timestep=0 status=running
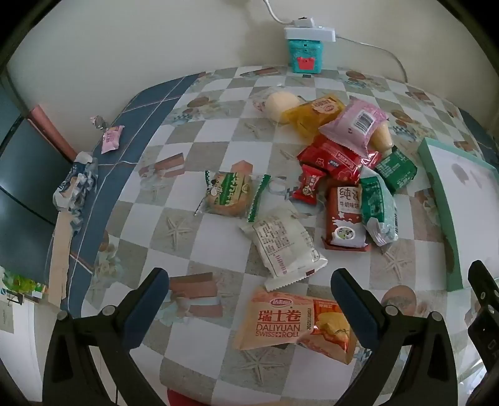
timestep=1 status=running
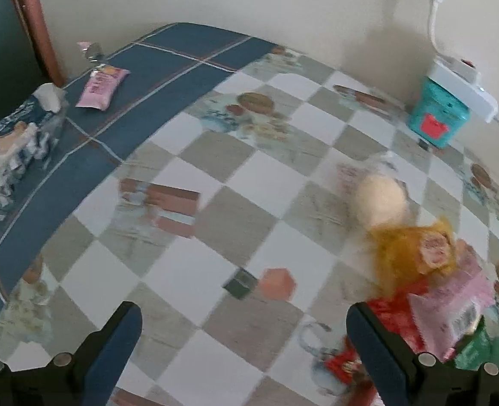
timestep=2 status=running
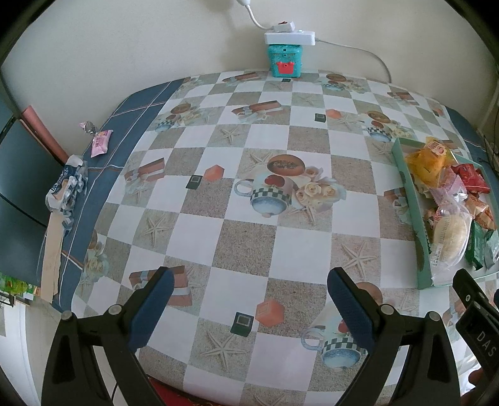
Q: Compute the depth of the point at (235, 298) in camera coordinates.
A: 7.5 inches.
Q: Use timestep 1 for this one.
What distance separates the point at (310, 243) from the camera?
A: 9.4 inches.
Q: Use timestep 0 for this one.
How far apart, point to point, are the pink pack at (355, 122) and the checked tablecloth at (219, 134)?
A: 8.2 inches.
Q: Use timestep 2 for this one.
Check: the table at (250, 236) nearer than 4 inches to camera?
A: No.
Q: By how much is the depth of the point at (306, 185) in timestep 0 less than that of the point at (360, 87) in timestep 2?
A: 6.2 inches.
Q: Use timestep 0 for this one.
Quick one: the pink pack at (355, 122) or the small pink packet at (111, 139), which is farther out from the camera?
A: The small pink packet.
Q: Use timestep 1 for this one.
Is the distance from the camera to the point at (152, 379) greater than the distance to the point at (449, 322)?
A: Yes.
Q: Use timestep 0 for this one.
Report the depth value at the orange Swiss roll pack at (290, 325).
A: 5.0 inches.
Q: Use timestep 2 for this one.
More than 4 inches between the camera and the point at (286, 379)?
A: Yes.
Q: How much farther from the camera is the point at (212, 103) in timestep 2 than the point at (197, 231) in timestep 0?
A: 6.3 inches.
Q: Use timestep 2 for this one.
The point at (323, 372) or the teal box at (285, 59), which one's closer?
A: The point at (323, 372).
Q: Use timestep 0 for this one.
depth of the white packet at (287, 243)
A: 7.0 inches.
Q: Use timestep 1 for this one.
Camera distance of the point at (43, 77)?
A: 35.9 inches.
